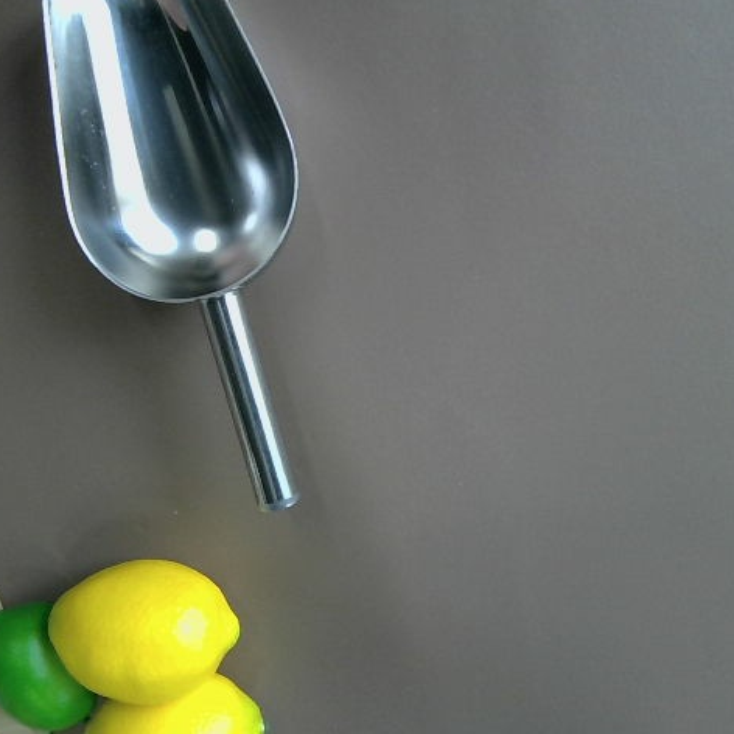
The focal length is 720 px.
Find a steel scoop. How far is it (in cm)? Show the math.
Location: (176, 154)
Endpoints: (87, 257), (283, 237)
Apparent size = sqrt((283 - 87)**2 + (257 - 237)**2) = 197 px
True size ~ 8.2 cm
Depth = focal length * true size / apparent size = 720 * 8.2 / 197 = 30.0 cm
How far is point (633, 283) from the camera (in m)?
0.332
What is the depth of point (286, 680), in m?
0.400
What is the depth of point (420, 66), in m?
0.312
